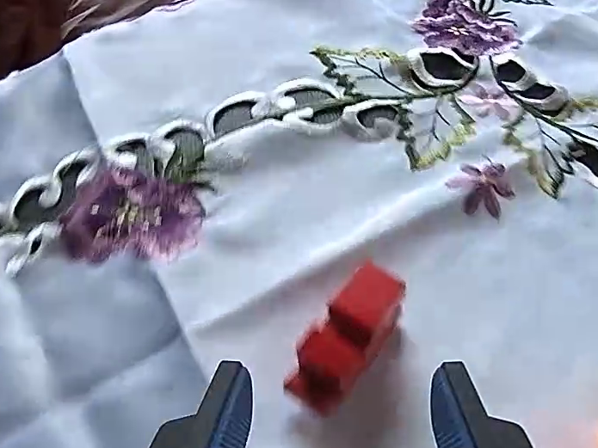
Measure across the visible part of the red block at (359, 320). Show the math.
True span ≈ 4.7 cm
Endpoints: (298, 401), (394, 275)
Span in the image = √((394 - 298)² + (401 - 275)²) = 158 px
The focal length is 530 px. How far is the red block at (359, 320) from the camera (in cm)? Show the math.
Depth = focal length · true span / span in the image = 530 · 4.7 / 158 = 15.8 cm
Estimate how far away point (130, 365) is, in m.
0.163
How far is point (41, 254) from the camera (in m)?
0.185
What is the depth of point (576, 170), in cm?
22.6
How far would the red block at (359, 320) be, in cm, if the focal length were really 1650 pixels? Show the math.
Depth = focal length · true span / span in the image = 1650 · 4.7 / 158 = 49.1 cm
